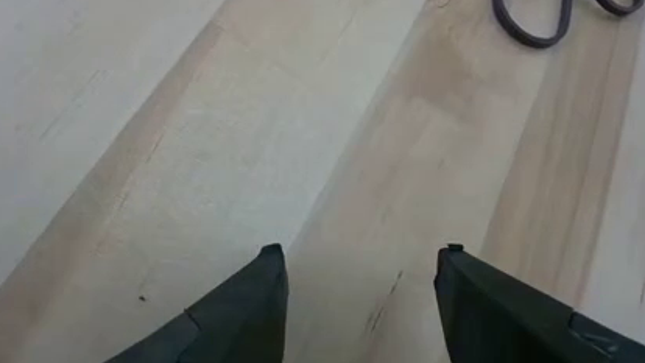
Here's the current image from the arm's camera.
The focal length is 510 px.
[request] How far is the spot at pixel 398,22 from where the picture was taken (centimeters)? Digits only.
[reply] 14.5
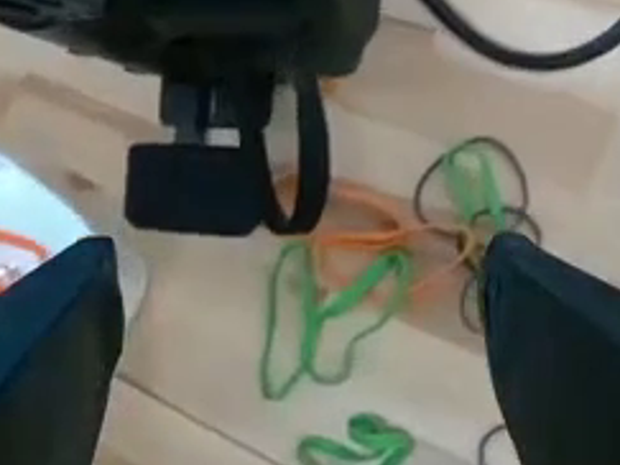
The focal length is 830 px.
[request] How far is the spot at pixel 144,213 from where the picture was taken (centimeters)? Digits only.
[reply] 36.9
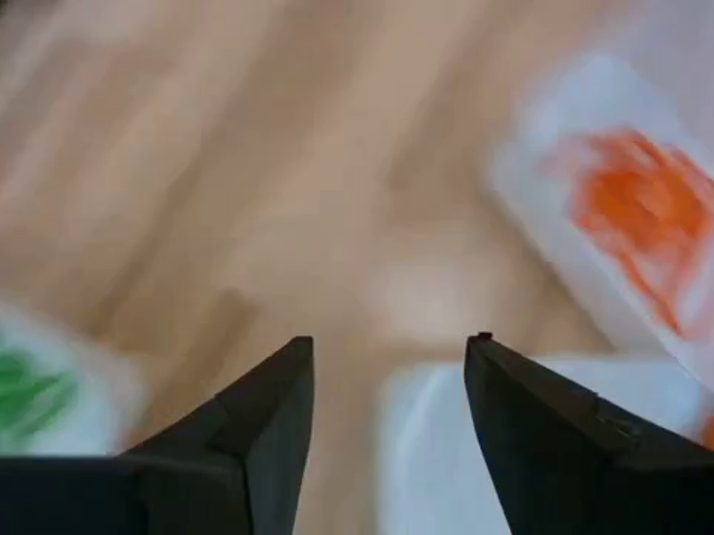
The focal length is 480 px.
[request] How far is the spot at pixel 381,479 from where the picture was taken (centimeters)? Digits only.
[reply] 26.4
